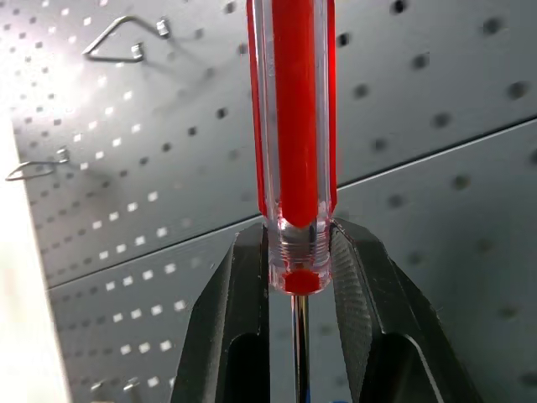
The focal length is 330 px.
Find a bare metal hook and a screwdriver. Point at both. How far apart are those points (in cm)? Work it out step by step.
Bare metal hook: at (161, 29), depth ≈ 21.5 cm
Screwdriver: at (291, 33), depth ≈ 7.9 cm
Difference across the image ≈ 10.5 cm
Depth difference = 21.5 - 7.9 = 13.6 cm
Total distance = sqrt(difference across the image^2 + depth difference^2) = sqrt(10.5^2 + 13.6^2) = 17.2 cm
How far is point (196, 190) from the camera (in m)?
0.22
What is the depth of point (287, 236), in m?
0.10
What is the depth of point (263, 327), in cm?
6.2
